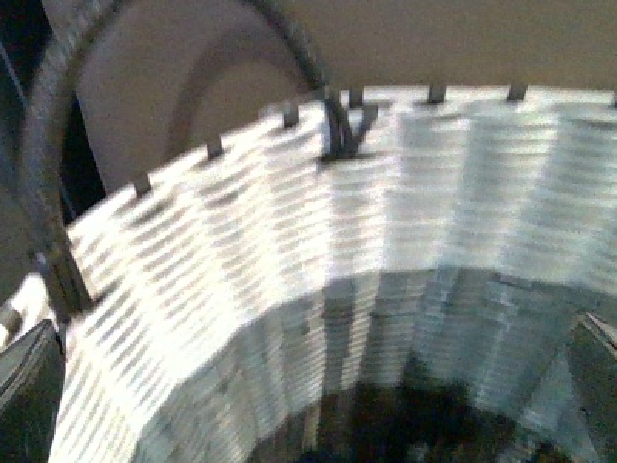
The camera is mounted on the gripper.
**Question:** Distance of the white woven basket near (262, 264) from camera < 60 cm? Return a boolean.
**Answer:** true

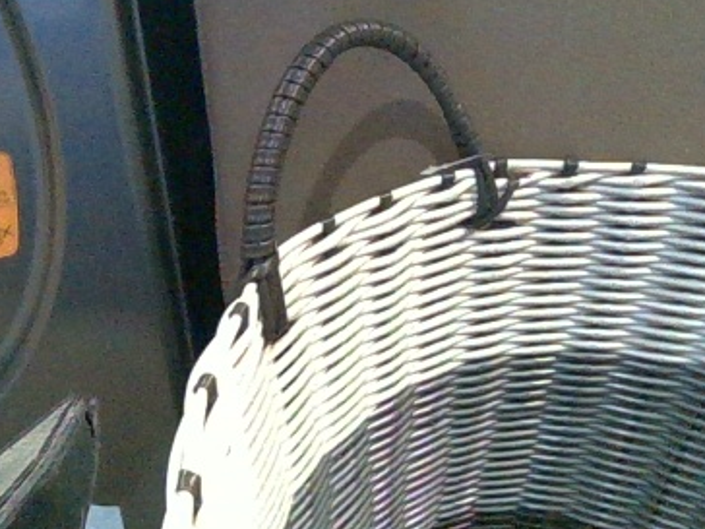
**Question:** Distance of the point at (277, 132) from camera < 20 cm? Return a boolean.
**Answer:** false

